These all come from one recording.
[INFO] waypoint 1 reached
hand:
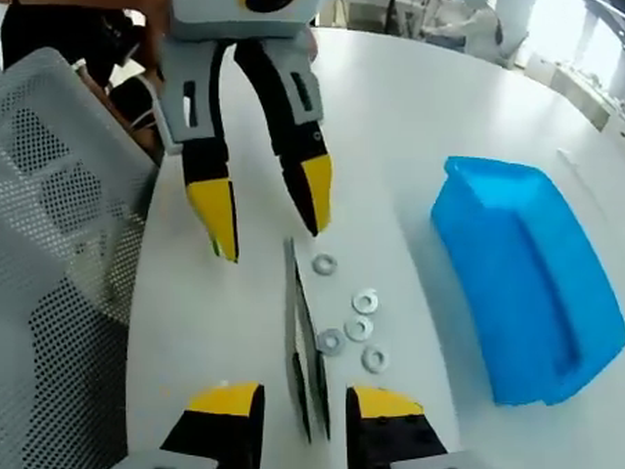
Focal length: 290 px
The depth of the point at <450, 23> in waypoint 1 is 162cm.
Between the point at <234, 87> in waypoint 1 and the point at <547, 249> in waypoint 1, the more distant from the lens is the point at <234, 87> in waypoint 1.
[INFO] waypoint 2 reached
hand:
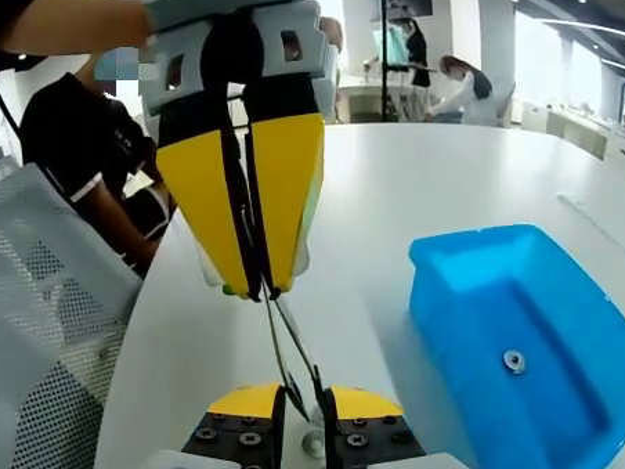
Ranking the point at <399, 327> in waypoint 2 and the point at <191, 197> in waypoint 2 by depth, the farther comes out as the point at <399, 327> in waypoint 2.
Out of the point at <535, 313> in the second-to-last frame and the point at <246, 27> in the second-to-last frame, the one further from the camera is the point at <535, 313> in the second-to-last frame.
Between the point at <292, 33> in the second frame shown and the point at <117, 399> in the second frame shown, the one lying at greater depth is the point at <117, 399> in the second frame shown.
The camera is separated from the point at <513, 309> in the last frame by 18cm.
